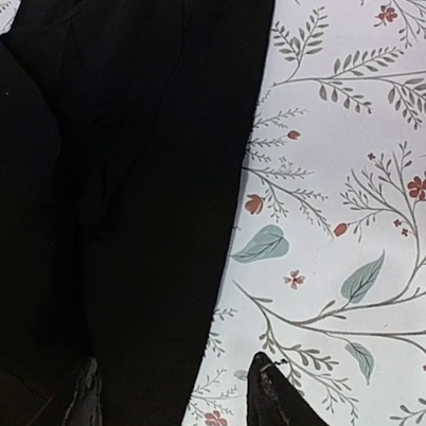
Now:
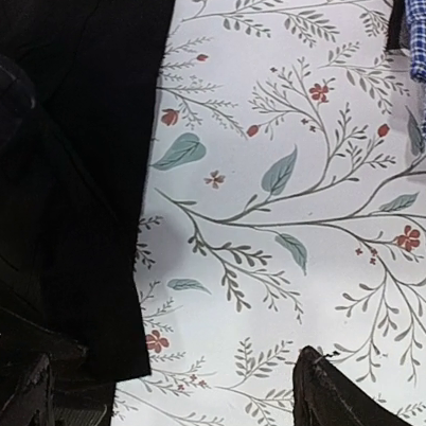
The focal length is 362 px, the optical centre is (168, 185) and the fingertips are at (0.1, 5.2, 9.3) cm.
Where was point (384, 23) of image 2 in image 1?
out of view
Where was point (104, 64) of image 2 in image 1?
[185, 136]
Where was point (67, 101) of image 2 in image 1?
[145, 175]
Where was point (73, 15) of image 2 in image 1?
[152, 70]
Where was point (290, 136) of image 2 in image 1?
[380, 239]
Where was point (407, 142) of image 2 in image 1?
out of view
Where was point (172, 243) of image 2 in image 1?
[243, 336]
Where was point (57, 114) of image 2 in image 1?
[135, 189]
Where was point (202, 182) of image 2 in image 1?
[281, 281]
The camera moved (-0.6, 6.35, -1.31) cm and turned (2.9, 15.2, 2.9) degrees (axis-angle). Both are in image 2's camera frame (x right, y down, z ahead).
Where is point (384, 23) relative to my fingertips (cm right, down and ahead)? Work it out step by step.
Same point in image 1: out of view, so can't triangulate
Estimated depth ~ 20.9 cm
Right of the camera ~ 15.4 cm
Down from the camera ~ -11.6 cm
Offset = (right, down, depth) - fingertips = (15.4, -11.6, 20.9) - (0.1, 5.2, 9.3) = (15.3, -16.8, 11.6) cm
Between the fingers? no
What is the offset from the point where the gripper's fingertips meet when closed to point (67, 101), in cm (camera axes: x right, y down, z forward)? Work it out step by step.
Same point in image 1: (145, 175)
Lens distortion: small
With the camera's turn undone = (145, 175) rotated by (-2.9, -15.2, -2.9) degrees = (45, 197)
Shift in y = 197 - 101 = 96 px
Pixels from centre = 197 - 185 = 12 px
Depth = (focal length * move down - pixels from centre * move ahead) / shift = (362 * 6.35 - 12 * (-1.31)) / 96 = (2298.7 - (-15.72)) / 96 = 2314.42 / 96 = 24.1 cm
Right of the camera ~ -7.1 cm
Down from the camera ~ -5.9 cm
Offset = (right, down, depth) - fingertips = (-7.1, -5.9, 24.1) - (0.1, 5.2, 9.3) = (-7.2, -11.1, 14.8) cm
Between the fingers? no
